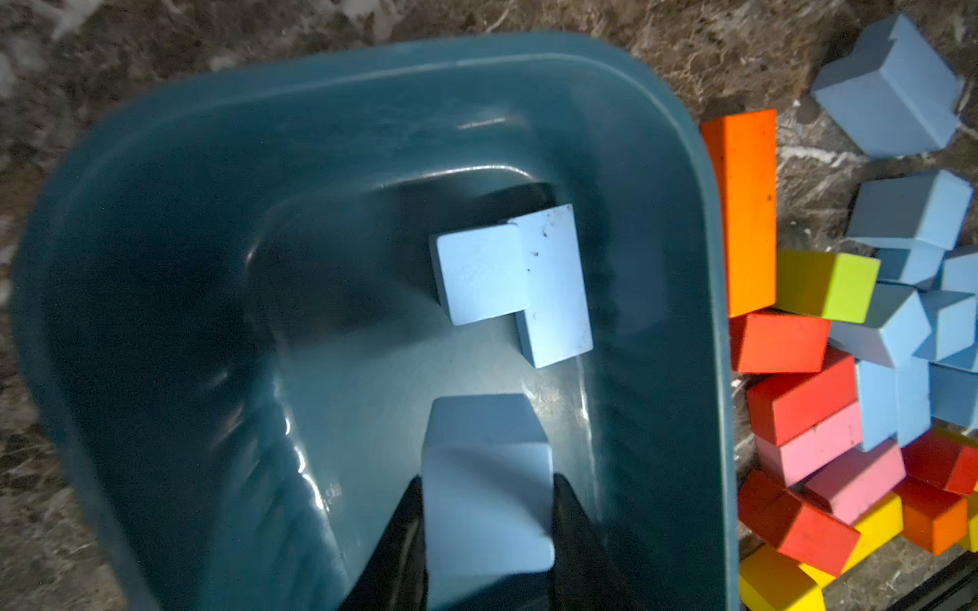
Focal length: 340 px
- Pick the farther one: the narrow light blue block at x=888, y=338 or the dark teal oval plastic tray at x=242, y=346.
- The narrow light blue block.
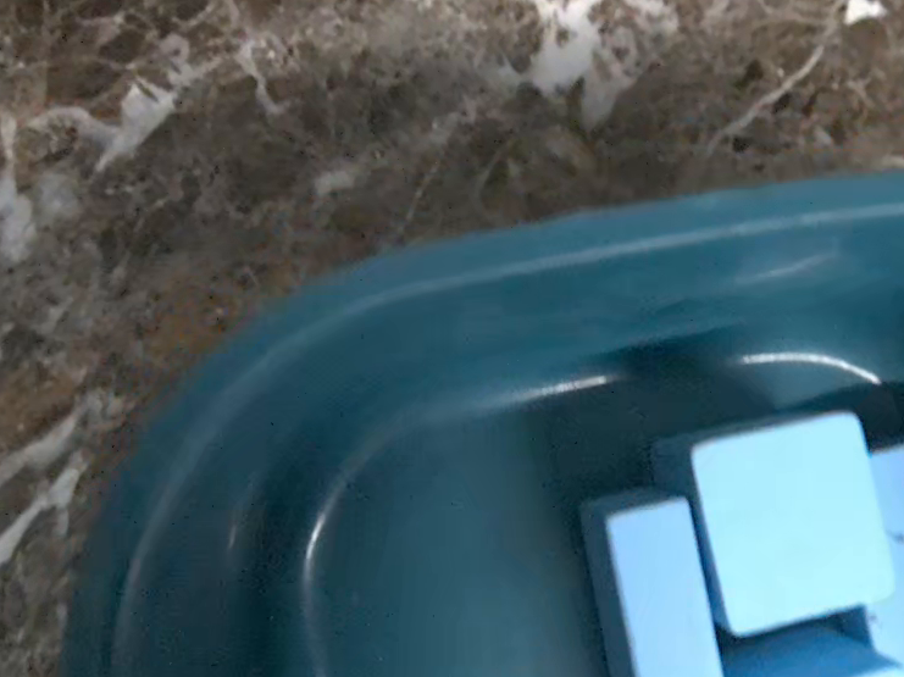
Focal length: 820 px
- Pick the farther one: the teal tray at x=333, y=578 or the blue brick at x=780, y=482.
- The teal tray.
